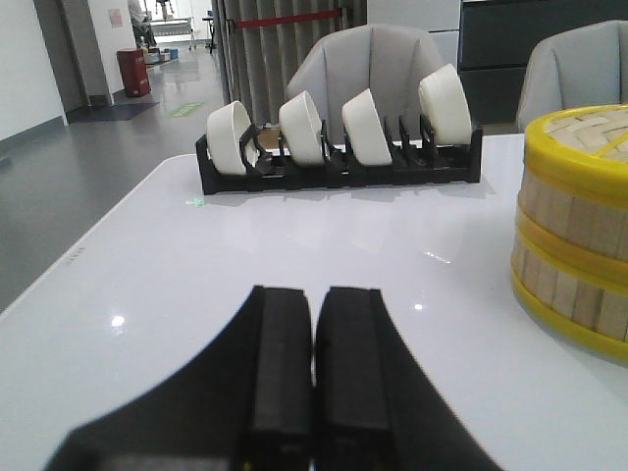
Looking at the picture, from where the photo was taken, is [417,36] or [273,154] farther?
[417,36]

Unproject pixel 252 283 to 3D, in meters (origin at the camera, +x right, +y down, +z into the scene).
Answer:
(-0.063, 0.070, 0.485)

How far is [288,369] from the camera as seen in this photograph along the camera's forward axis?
0.09 metres

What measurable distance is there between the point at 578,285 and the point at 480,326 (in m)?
0.08

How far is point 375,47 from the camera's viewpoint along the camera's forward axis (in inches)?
62.80

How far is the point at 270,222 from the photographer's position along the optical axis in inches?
24.31

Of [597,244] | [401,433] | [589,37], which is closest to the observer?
[401,433]

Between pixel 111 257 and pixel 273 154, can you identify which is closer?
pixel 111 257

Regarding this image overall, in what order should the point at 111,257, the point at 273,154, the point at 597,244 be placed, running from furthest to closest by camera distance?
the point at 273,154 → the point at 111,257 → the point at 597,244

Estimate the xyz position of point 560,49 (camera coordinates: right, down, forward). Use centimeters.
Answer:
(53.0, -35.4, 104.5)

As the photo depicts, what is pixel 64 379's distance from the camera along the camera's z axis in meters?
0.38

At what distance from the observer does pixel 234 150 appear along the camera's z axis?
0.70 metres

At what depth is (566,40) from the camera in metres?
1.06

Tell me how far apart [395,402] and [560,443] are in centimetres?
27.8

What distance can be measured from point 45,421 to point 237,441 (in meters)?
0.34

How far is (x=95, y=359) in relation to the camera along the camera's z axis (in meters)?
0.39

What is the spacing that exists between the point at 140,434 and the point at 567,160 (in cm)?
35.1

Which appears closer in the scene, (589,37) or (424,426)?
(424,426)

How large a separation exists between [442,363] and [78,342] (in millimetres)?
303

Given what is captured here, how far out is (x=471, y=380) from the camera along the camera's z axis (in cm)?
34.6

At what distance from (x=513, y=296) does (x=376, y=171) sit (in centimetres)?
31.1

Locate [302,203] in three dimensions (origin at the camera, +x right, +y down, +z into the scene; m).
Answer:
(-0.017, -0.014, 0.667)

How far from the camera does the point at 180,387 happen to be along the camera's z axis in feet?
0.25
